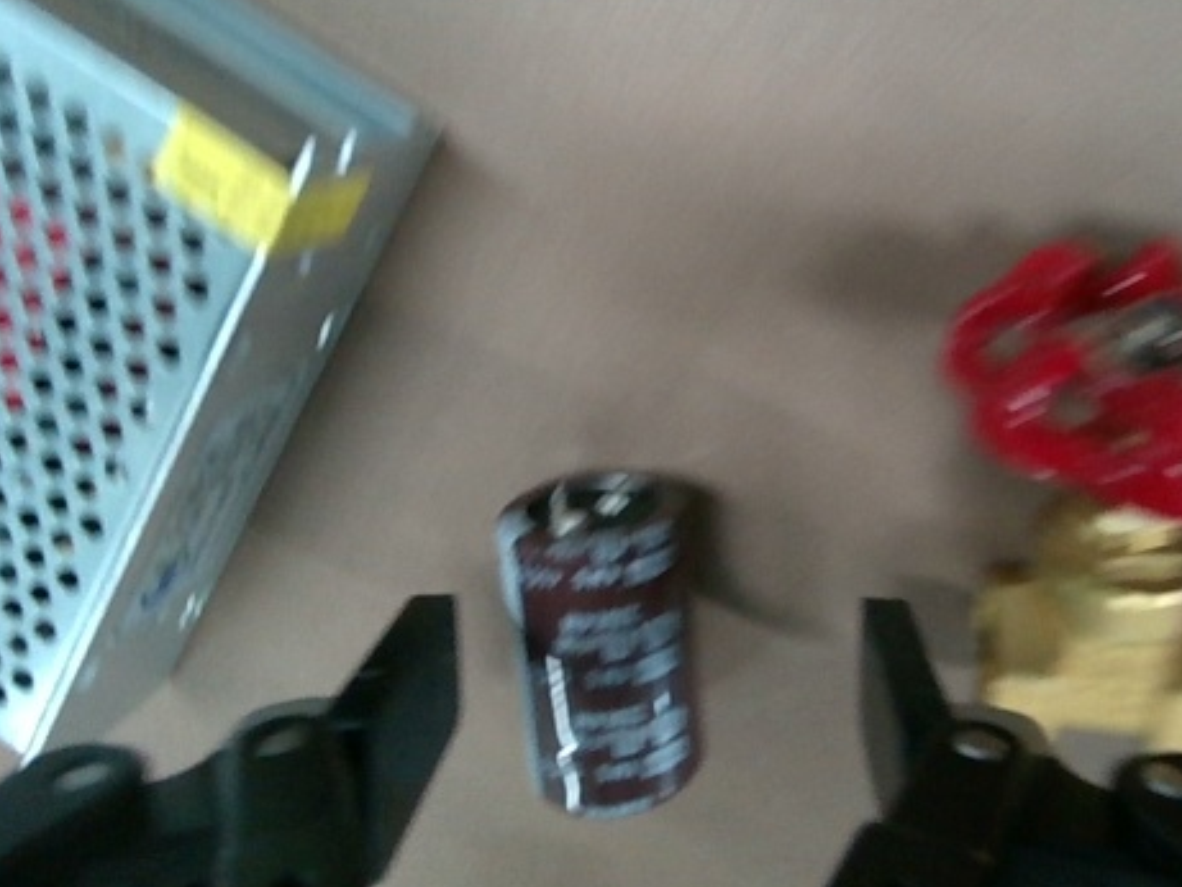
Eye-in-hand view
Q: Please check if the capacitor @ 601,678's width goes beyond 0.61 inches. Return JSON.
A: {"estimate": true}
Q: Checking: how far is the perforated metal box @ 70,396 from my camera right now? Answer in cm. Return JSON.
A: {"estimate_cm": 14.2}
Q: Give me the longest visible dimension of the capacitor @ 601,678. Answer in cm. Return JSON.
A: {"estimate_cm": 5.2}
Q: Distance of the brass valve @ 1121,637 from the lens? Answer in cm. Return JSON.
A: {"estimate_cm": 13.6}
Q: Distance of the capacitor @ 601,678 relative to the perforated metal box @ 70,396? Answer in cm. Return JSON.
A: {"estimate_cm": 8.7}
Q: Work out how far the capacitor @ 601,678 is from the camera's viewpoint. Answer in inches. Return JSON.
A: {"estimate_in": 5.9}
